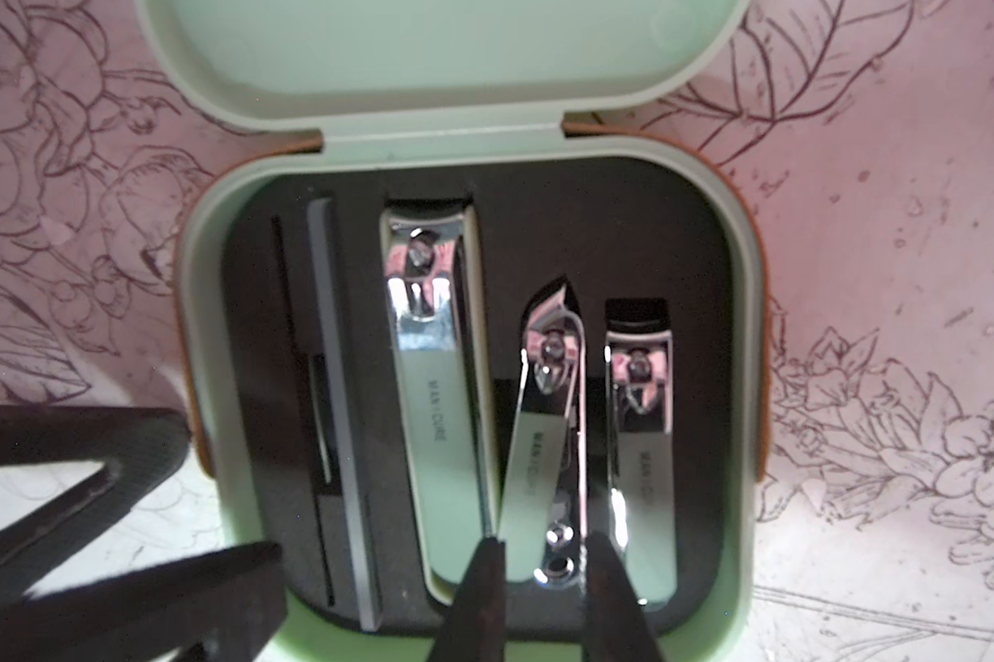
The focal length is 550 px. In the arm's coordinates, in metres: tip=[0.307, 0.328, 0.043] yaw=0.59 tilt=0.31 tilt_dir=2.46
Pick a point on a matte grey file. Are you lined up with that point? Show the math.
Matte grey file: at (337, 423)
Where the gripper would land: (553, 508)
Error right in the picture: about -0.045 m
Error up in the picture: about 0.015 m
Picture right, in the arm's axes = (cos(yaw), sin(yaw)) = (cos(0.59), sin(0.59)) = (0.831, 0.556)
Picture up, in the arm's axes = (-sin(yaw), cos(yaw)) = (-0.556, 0.831)
Move = error right * picture right + error up * picture up = -0.045 * (0.831, 0.556) + 0.015 * (-0.556, 0.831) = (-0.046, -0.013) m
Target = tip + move = (0.307, 0.328) + (-0.046, -0.013) = (0.261, 0.315) m
Distance to move = sqrt((-0.046)^2 + (-0.013)^2) = 0.048 m
Lined up (within 0.02 m)? 0.048 >= 0.02, so no
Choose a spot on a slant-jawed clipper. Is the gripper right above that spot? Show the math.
Slant-jawed clipper: at (548, 423)
Where the gripper would land: (553, 508)
Error right in the picture: about -0.001 m
Error up in the picture: about 0.018 m
Picture right, in the arm's axes = (cos(yaw), sin(yaw)) = (cos(0.59), sin(0.59)) = (0.831, 0.556)
Picture up, in the arm's axes = (-sin(yaw), cos(yaw)) = (-0.556, 0.831)
Move = error right * picture right + error up * picture up = -0.001 * (0.831, 0.556) + 0.018 * (-0.556, 0.831) = (-0.011, 0.014) m
Target = tip + move = (0.307, 0.328) + (-0.011, 0.014) = (0.296, 0.342) m
Distance to move = sqrt((-0.011)^2 + 0.014^2) = 0.018 m
Lined up (within 0.02 m)? 0.018 < 0.02, so yes
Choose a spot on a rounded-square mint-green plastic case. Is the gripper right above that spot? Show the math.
Rounded-square mint-green plastic case: at (747, 371)
Where the gripper would land: (553, 508)
Error right in the picture: about 0.035 m
Error up in the picture: about 0.031 m
Picture right, in the arm's axes = (cos(yaw), sin(yaw)) = (cos(0.59), sin(0.59)) = (0.831, 0.556)
Picture up, in the arm's axes = (-sin(yaw), cos(yaw)) = (-0.556, 0.831)
Move = error right * picture right + error up * picture up = 0.035 * (0.831, 0.556) + 0.031 * (-0.556, 0.831) = (0.012, 0.045) m
Target = tip + move = (0.307, 0.328) + (0.012, 0.045) = (0.319, 0.373) m
Distance to move = sqrt(0.012^2 + 0.045^2) = 0.047 m
Lined up (within 0.02 m)? 0.047 >= 0.02, so no
